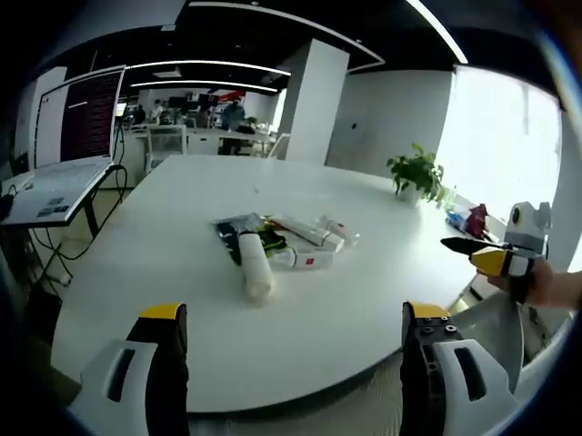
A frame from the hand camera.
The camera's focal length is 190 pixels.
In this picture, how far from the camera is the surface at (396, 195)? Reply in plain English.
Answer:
In this image, the depth of the surface at (396, 195) is roughly 105.5 cm.
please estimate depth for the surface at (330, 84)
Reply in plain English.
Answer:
In this image, the depth of the surface at (330, 84) is roughly 252.4 cm.
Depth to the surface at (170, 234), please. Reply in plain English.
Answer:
The surface at (170, 234) appears at a camera distance of 34.6 cm.
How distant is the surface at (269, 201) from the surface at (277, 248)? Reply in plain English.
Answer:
The straight-line distance between the surface at (277, 248) and the surface at (269, 201) is 24.3 cm.
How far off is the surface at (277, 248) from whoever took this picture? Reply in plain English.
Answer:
The distance from the camera to the surface at (277, 248) is 38.7 cm.
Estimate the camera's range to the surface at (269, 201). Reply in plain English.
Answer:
From the lens, the surface at (269, 201) is about 59.7 cm away.
